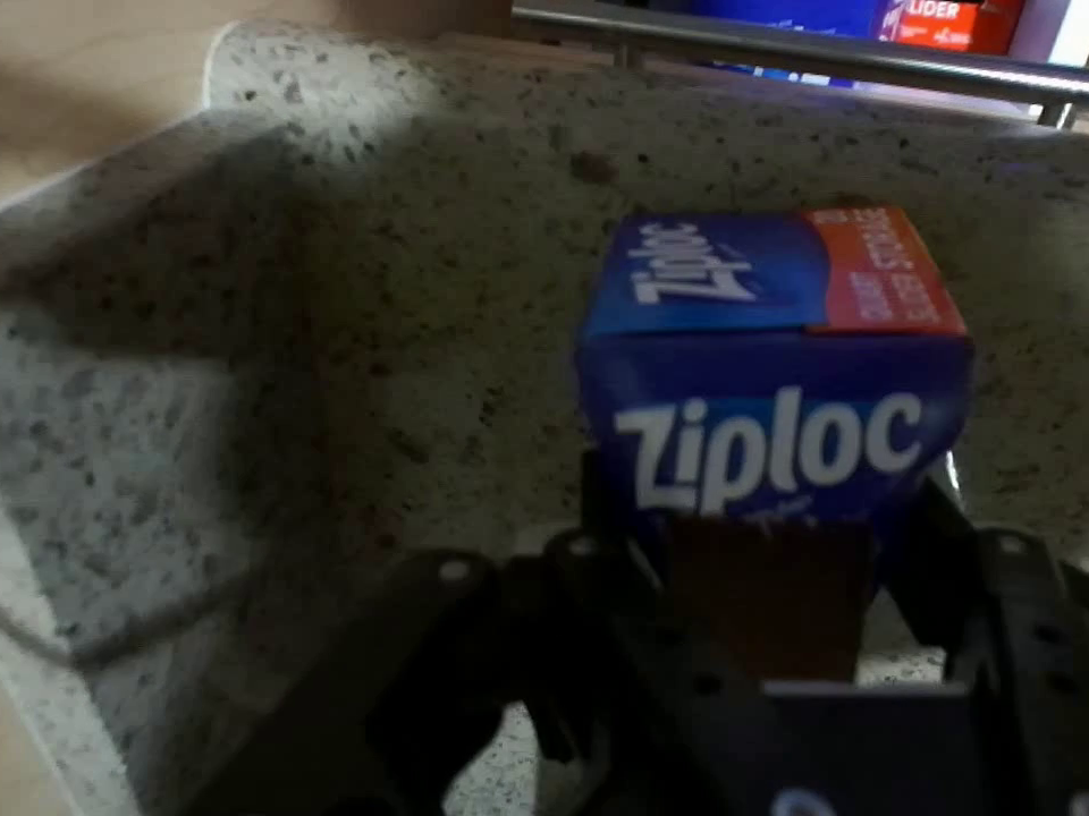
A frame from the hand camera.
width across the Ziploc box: 6cm
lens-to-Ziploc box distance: 12cm
